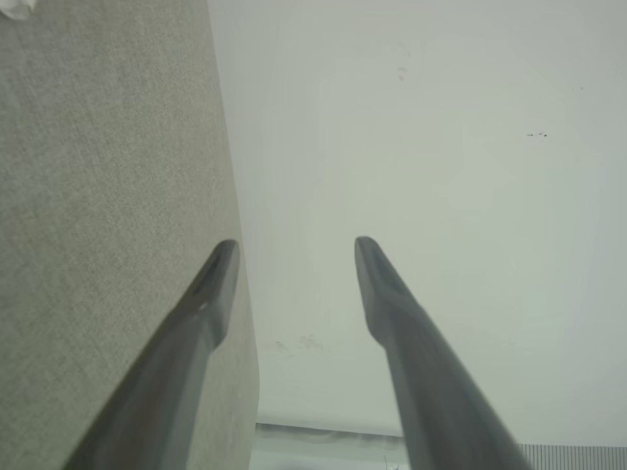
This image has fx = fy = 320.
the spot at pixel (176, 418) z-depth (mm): 62
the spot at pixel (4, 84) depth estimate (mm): 114
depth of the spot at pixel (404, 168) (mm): 630
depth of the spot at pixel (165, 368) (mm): 65
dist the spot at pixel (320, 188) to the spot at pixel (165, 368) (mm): 612
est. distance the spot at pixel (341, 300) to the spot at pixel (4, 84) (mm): 790
